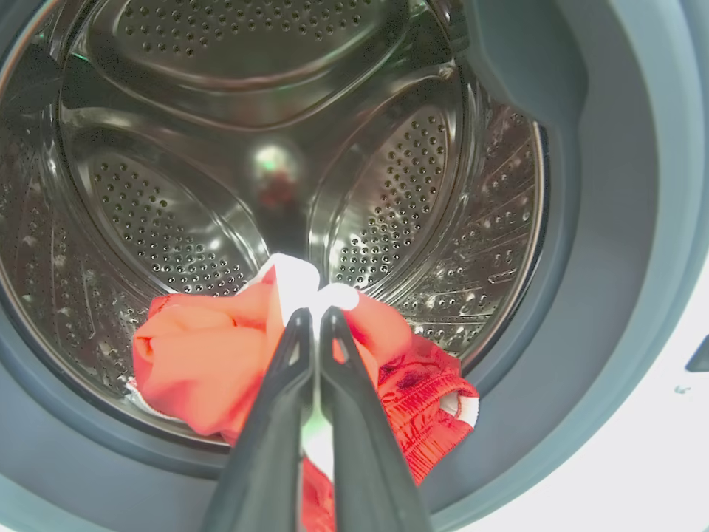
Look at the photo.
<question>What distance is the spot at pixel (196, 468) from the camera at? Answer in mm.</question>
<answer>approximately 231 mm</answer>
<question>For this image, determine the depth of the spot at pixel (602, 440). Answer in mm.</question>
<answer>approximately 183 mm</answer>
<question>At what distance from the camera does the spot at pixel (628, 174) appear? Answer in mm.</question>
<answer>approximately 119 mm</answer>
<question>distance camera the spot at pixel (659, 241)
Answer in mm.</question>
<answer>approximately 123 mm</answer>
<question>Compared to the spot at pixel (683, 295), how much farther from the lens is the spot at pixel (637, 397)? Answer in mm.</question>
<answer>approximately 35 mm</answer>
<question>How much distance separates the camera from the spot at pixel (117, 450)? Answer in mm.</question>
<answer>approximately 215 mm</answer>
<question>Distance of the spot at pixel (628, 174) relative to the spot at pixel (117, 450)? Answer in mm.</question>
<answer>approximately 295 mm</answer>
